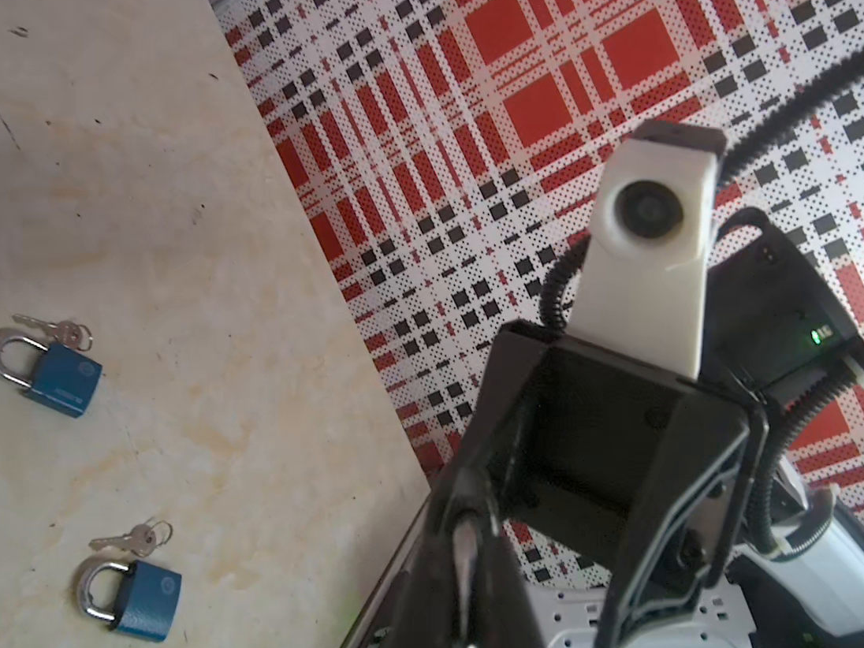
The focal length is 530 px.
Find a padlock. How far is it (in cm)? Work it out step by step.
Pixel: (149, 585)
Endpoints: (79, 583), (175, 608)
Size in pixels = sqrt((175 - 79)^2 + (608 - 583)^2) = 99 px
Physical size: about 5.9 cm
Distance from the camera = focal length * physical size / size in pixels = 530 * 5.9 / 99 = 31.6 cm
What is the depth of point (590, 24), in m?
0.666
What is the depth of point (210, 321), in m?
0.494
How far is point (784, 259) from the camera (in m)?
0.242
